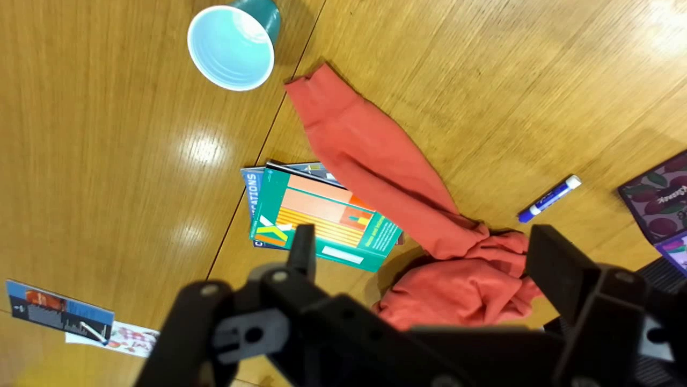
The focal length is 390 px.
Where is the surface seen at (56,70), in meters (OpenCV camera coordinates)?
(-0.442, -0.189, 0.600)

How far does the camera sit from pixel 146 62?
0.576 m

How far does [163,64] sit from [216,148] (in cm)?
15.4

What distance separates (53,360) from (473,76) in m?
1.585

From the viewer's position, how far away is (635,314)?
0.300 ft

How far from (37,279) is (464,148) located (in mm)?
1087

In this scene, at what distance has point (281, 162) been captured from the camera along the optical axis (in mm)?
682

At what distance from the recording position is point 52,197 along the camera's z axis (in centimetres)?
79.2

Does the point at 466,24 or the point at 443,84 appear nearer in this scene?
the point at 466,24

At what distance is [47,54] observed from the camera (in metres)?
0.583

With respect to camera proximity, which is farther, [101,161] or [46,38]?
[101,161]

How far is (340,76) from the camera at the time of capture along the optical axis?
573mm

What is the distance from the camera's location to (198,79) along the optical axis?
592mm

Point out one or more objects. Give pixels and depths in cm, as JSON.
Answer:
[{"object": "blue-and-white marker", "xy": [550, 199], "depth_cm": 68.1}, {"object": "tissue box", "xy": [663, 199], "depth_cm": 59.5}, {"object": "green booklet", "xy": [322, 221], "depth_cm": 75.1}, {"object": "patterned sheet", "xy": [132, 340], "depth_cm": 118.0}, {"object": "teal cup", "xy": [234, 48], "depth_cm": 47.8}]

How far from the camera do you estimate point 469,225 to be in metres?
0.740

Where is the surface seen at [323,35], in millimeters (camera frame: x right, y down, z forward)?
(-31, -216, 534)

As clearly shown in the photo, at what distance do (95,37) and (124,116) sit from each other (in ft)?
0.419

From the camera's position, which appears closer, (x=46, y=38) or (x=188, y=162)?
(x=46, y=38)
